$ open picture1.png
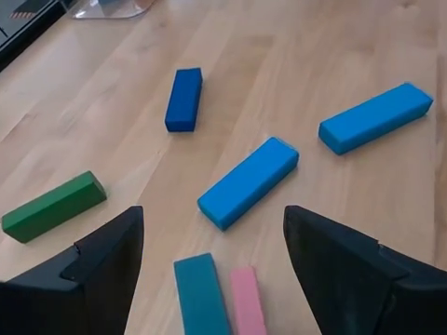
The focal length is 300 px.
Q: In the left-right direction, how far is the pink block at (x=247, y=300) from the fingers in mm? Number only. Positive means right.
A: 22
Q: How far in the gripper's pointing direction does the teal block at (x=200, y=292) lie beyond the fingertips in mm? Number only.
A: 39
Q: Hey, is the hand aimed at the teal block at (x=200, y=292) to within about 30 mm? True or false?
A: False
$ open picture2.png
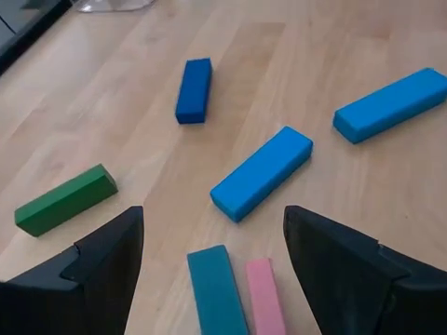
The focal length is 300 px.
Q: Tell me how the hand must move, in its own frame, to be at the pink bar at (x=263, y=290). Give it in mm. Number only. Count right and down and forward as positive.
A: [30, 52, 24]
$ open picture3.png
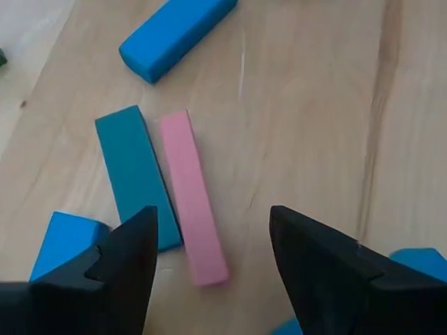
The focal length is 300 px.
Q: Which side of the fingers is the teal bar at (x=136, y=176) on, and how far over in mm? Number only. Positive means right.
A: -32
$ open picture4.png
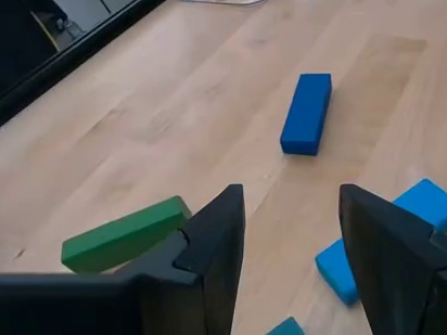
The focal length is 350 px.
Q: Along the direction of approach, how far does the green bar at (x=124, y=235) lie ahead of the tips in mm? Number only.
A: 74
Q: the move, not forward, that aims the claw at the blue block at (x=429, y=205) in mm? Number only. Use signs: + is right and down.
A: [79, 36]
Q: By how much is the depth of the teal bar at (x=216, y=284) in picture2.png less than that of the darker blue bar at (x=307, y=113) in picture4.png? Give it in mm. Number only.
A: 79
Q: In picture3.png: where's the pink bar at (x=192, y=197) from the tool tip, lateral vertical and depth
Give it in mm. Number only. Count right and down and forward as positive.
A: [-6, -2, 18]
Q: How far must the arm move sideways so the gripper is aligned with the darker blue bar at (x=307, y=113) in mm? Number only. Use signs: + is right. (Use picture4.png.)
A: 26
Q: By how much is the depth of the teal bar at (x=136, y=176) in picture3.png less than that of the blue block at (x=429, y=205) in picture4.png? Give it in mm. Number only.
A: 37
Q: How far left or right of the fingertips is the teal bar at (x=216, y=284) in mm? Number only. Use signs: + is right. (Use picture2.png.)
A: 8
